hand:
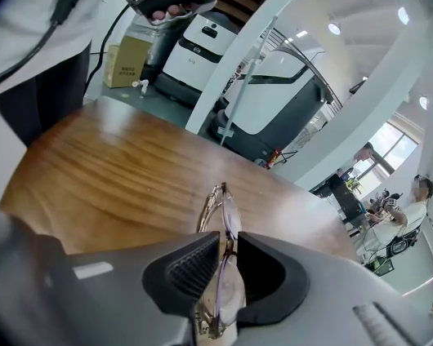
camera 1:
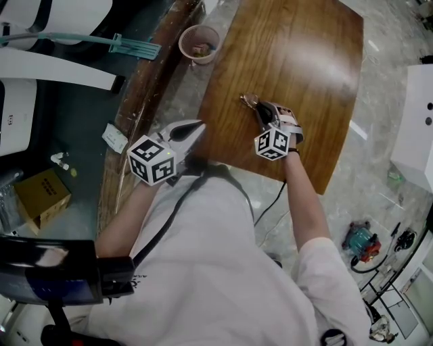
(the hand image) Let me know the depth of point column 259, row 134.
104.8cm
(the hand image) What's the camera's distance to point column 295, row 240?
18.4cm
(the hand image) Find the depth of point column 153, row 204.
12.0cm
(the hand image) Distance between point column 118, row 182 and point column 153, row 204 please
4.6cm
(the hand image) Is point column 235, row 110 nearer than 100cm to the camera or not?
yep
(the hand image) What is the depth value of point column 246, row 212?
17.6cm
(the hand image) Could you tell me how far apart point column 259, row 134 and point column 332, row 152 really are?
61.4cm
